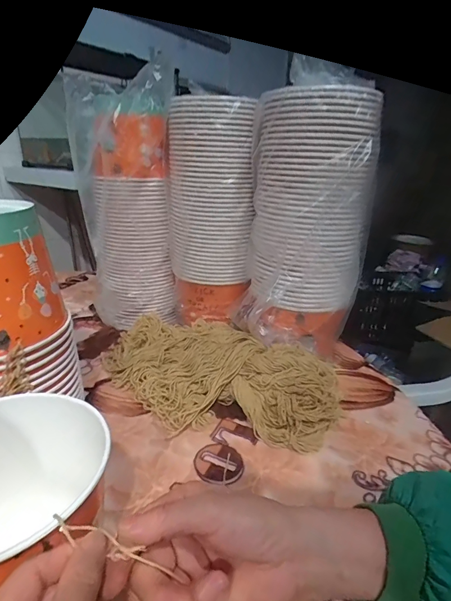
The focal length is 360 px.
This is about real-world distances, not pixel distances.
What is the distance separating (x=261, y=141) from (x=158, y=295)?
35.9 cm

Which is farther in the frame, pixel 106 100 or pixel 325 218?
pixel 106 100

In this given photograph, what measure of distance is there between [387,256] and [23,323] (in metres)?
2.392

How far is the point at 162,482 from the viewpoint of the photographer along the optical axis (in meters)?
0.407

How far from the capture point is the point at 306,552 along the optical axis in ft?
0.776

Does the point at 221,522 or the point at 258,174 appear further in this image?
the point at 258,174

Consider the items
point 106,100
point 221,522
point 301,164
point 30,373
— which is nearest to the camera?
point 221,522

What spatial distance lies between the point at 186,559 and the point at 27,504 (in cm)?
20.2

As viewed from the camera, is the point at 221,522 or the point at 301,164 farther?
the point at 301,164

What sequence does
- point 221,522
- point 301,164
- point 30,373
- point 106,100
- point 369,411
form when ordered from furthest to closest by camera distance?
point 106,100 → point 369,411 → point 301,164 → point 30,373 → point 221,522

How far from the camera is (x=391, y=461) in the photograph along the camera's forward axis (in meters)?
0.443

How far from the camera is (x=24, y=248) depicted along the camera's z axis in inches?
13.89

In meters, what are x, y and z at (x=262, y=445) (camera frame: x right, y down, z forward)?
(0.048, 0.186, 0.459)

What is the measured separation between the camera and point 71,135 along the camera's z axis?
645mm

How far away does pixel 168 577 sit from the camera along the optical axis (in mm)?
229

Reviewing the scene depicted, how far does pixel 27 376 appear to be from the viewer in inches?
14.53

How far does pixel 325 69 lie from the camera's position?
44.2 centimetres

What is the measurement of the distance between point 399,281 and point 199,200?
1460mm

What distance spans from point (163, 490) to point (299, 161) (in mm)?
435

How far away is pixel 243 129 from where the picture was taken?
0.531m

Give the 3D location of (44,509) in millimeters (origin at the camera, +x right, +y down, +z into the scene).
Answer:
(-183, 212, 362)

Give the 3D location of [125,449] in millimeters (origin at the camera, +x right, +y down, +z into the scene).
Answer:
(-126, 187, 450)

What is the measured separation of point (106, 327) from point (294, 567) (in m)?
0.583
